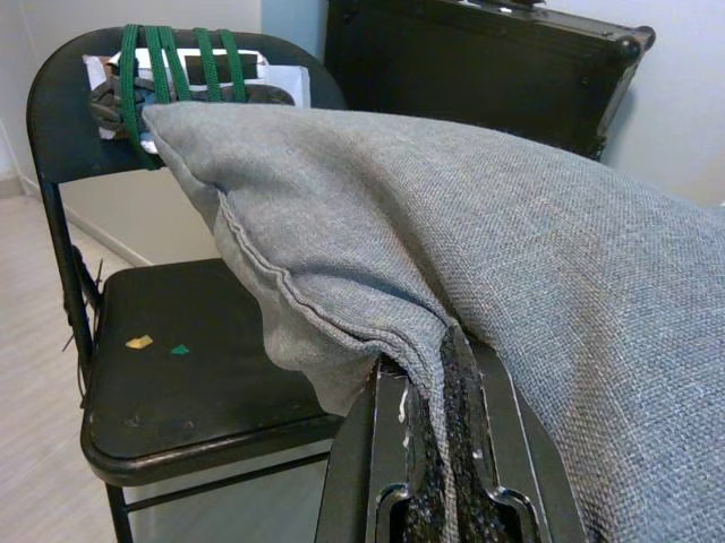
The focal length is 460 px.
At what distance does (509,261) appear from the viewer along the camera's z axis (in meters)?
0.111

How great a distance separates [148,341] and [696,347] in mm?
665

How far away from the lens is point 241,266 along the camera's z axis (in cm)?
15.9

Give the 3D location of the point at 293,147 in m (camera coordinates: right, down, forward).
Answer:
(-0.031, -0.051, 0.195)

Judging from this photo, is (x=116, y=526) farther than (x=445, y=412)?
Yes

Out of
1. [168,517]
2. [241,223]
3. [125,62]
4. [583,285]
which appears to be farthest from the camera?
[168,517]

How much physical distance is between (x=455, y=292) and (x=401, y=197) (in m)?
0.039

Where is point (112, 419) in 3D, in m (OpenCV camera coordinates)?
(-0.294, 0.173, 0.527)

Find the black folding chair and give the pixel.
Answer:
(170,375)

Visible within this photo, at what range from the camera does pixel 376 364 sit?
0.091 metres

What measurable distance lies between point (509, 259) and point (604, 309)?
0.078ft

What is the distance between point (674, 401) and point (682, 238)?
0.184ft

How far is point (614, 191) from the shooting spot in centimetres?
13.5

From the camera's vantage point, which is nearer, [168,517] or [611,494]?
[611,494]

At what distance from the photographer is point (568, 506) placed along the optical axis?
0.062m

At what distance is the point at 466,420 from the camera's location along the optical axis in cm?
7.5

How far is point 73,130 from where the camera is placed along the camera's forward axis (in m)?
0.585

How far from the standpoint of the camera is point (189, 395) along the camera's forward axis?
0.558 metres
